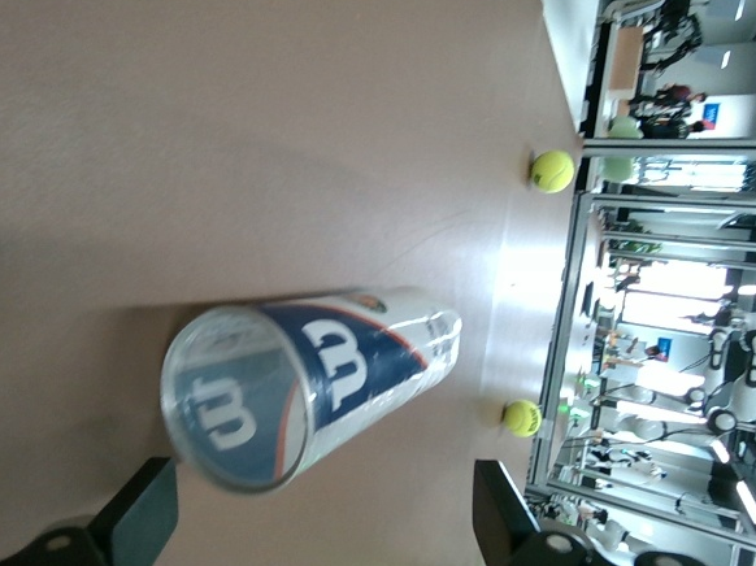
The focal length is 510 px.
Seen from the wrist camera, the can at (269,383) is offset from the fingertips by 2.5 centimeters left.
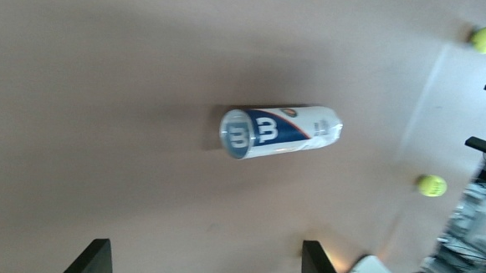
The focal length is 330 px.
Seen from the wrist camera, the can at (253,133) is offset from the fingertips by 4.7 centimeters right.
